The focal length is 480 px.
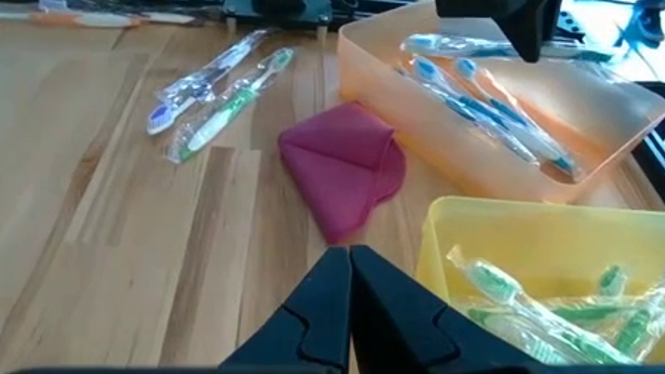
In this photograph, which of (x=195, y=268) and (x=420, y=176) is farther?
(x=420, y=176)

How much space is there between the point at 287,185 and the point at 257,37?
229mm

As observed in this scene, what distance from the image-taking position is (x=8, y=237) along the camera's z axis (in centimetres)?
32.3

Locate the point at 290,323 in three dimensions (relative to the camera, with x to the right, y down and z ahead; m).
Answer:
(-0.006, 0.019, 0.068)

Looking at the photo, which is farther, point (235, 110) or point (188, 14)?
point (188, 14)

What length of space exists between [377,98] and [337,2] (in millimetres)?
201

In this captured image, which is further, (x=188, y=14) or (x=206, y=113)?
(x=188, y=14)

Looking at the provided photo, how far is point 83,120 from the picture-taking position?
415 millimetres

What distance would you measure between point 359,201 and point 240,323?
134 millimetres

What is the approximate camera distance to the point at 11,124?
39.8 centimetres

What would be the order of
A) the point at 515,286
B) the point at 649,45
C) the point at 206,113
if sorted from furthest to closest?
the point at 649,45
the point at 206,113
the point at 515,286

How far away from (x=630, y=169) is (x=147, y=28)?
52.9 centimetres

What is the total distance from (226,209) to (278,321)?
0.308 meters

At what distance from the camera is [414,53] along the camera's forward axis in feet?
1.740

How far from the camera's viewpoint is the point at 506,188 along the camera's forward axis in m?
0.382

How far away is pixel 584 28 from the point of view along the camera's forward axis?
61.7 centimetres

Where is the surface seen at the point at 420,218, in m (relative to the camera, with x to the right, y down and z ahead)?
(0.070, 0.025, 0.387)

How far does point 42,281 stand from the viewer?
0.303 meters

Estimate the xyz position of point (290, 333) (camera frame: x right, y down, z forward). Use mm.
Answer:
(-6, 20, 65)

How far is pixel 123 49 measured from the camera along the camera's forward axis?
1.638ft

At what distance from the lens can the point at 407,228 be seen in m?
0.378

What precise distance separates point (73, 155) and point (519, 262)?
1.171 ft

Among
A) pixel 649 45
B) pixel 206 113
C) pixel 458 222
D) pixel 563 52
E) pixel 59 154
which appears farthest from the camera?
pixel 649 45
